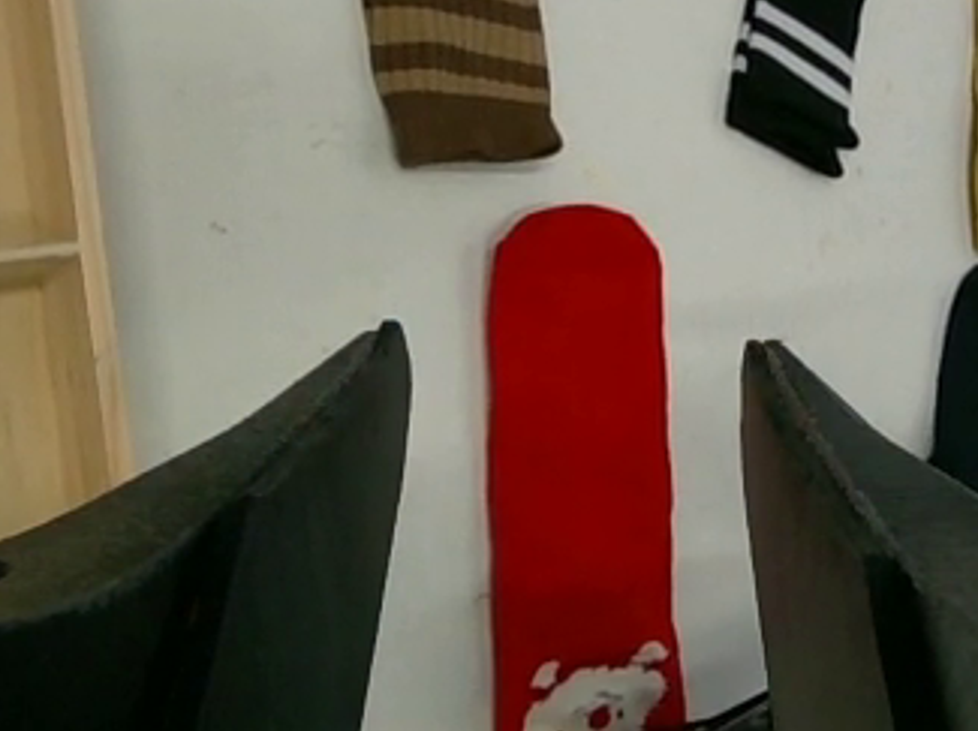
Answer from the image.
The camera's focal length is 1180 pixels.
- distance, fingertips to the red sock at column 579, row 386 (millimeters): 326
